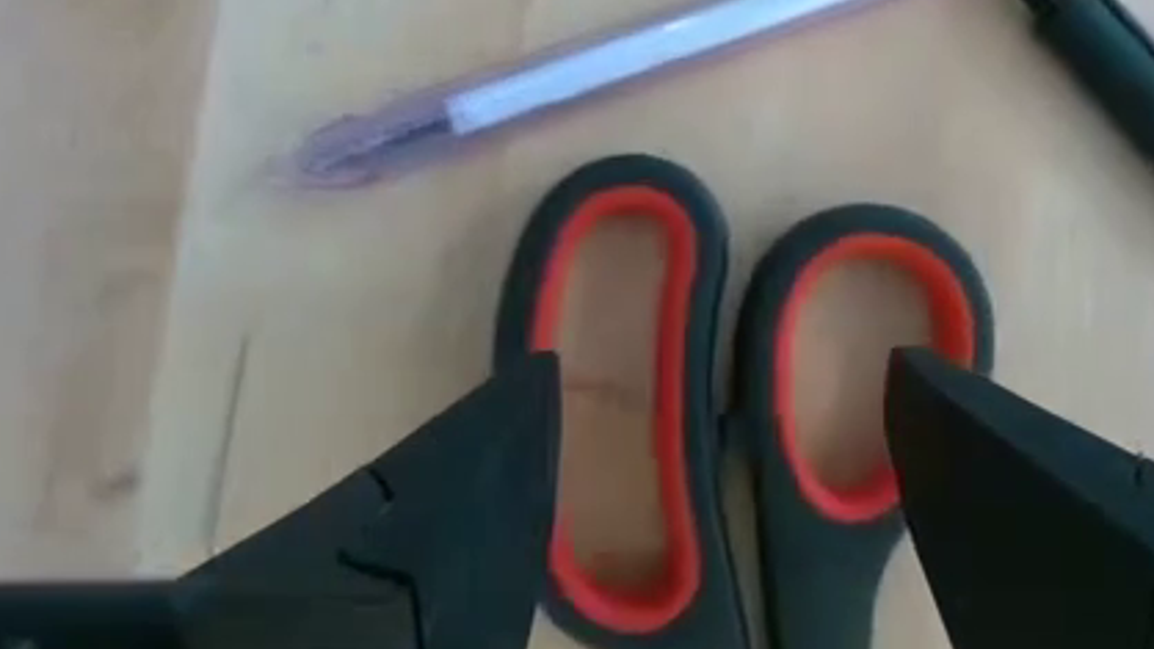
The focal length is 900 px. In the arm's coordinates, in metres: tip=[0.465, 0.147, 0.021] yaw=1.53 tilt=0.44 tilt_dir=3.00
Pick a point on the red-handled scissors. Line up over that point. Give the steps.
Red-handled scissors: pixel (766, 410)
Going straight down, the gripper lands at: (730, 389)
Gap right in the picture ≈ 0.004 m
Gap up in the picture ≈ -0.003 m
Picture right, in the arm's axes = (cos(yaw), sin(yaw)) = (cos(1.53), sin(1.53)) = (0.041, 0.999)
Picture up, in the arm's axes = (-sin(yaw), cos(yaw)) = (-0.999, 0.041)
Move = gap right * picture right + gap up * picture up = 0.004 * (0.041, 0.999) + (-0.003) * (-0.999, 0.041) = (0.003, 0.004) m
Goal = tip + move = (0.465, 0.147) + (0.003, 0.004) = (0.468, 0.151) m
Distance to move = sqrt(0.003^2 + 0.004^2) = 0.005 m
Lined up already (within 0.02 m)? 0.005 < 0.02, so yes
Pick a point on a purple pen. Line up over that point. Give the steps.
Purple pen: pixel (719, 15)
Going straight down, the gripper lands at: (730, 389)
Gap right in the picture ≈ -0.002 m
Gap up in the picture ≈ 0.054 m
Picture right, in the arm's axes = (cos(yaw), sin(yaw)) = (cos(1.53), sin(1.53)) = (0.041, 0.999)
Picture up, in the arm's axes = (-sin(yaw), cos(yaw)) = (-0.999, 0.041)
Move = gap right * picture right + gap up * picture up = -0.002 * (0.041, 0.999) + 0.054 * (-0.999, 0.041) = (-0.054, 0.000) m
Goal = tip + move = (0.465, 0.147) + (-0.054, 0.000) = (0.411, 0.147) m
Distance to move = sqrt((-0.054)^2 + 0.000^2) = 0.054 m
Lined up already (within 0.02 m)? 0.054 >= 0.02, so no
